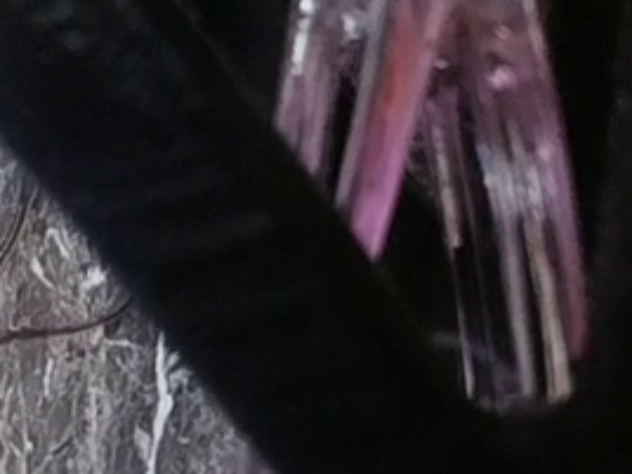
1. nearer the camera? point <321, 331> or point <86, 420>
Point <321, 331> is nearer the lens.
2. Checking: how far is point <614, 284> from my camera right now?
Around 3.3cm.
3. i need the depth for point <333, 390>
Point <333, 390> sits about 3.7cm away.
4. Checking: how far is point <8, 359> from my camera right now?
34.1cm.
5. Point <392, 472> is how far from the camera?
That's 3.7cm.
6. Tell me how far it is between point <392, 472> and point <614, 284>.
I'd say 1.4cm.
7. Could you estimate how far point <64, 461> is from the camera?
It's roughly 29.9cm from the lens.
